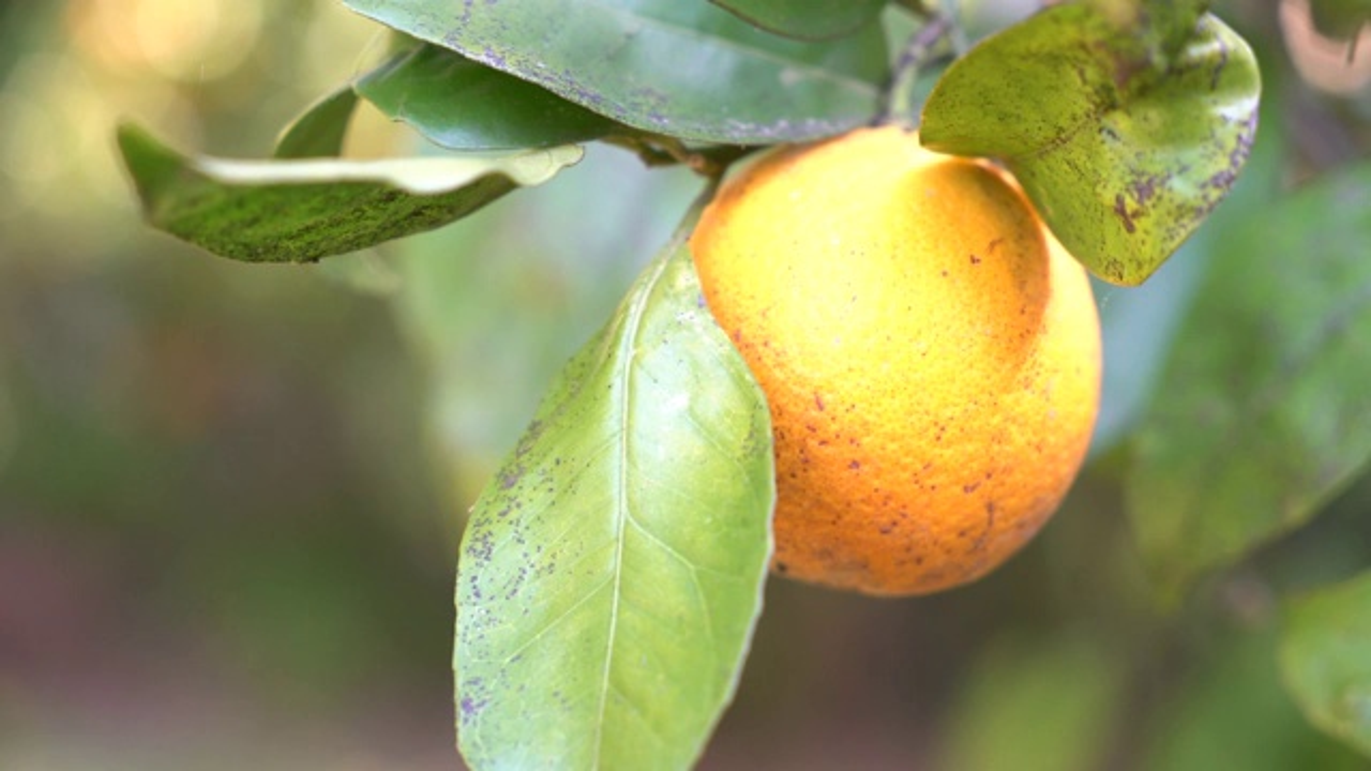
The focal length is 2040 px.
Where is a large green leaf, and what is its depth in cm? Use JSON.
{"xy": [315, 198], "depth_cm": 30.2}
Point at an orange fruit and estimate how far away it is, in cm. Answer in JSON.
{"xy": [905, 358], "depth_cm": 32.8}
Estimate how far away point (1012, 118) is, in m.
0.319
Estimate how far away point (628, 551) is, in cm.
31.2
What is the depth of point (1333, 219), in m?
0.461
